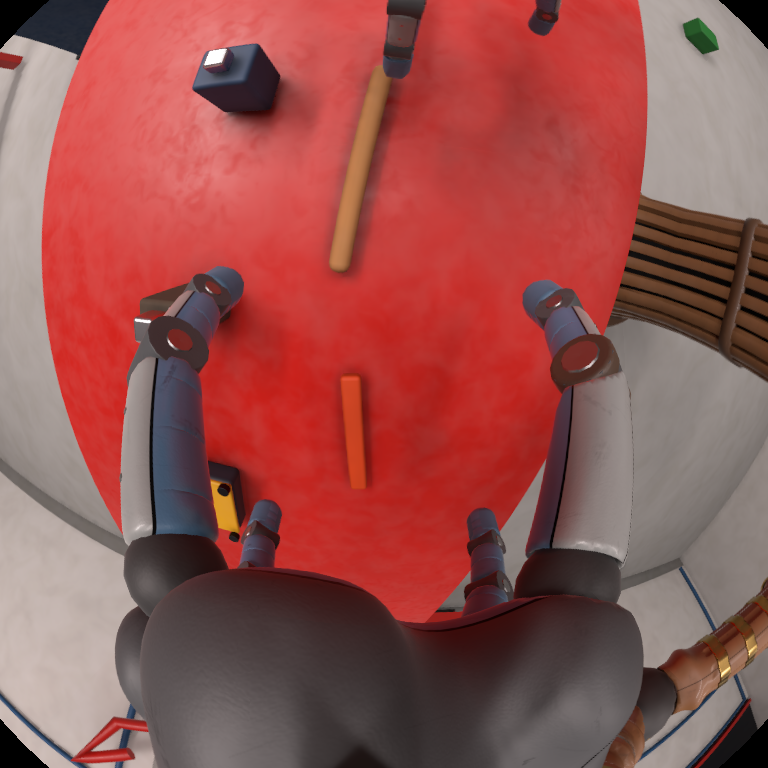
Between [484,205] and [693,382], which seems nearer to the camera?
[484,205]

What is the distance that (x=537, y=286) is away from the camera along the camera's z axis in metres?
0.125

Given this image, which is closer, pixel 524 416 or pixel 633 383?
pixel 524 416

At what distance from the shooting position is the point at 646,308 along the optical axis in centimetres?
64.5

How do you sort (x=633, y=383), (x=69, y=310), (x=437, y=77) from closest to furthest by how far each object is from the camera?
(x=437, y=77), (x=69, y=310), (x=633, y=383)

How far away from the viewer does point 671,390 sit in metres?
1.363

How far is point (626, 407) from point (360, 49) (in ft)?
1.306

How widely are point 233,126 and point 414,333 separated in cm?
32.3

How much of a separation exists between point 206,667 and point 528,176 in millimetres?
391

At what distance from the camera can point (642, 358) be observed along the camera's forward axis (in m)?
1.267

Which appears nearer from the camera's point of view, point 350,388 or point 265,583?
point 265,583

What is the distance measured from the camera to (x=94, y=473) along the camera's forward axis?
455 mm

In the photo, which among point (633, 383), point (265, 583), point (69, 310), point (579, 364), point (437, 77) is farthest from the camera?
point (633, 383)

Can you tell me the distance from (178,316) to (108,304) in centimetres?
40.7

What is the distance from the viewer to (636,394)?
1366mm

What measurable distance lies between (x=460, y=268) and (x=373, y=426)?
0.220 m

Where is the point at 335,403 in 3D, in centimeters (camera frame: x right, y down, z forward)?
(-6.0, 2.4, 37.6)

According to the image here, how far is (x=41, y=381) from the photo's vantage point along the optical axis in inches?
49.68

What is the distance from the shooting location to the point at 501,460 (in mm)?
424

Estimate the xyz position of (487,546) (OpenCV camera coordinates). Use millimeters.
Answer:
(64, 101, 165)

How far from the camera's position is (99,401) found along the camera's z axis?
1.222 ft

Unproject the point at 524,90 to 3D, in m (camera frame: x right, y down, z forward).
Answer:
(0.158, -0.331, 0.206)

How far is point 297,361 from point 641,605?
487.0cm
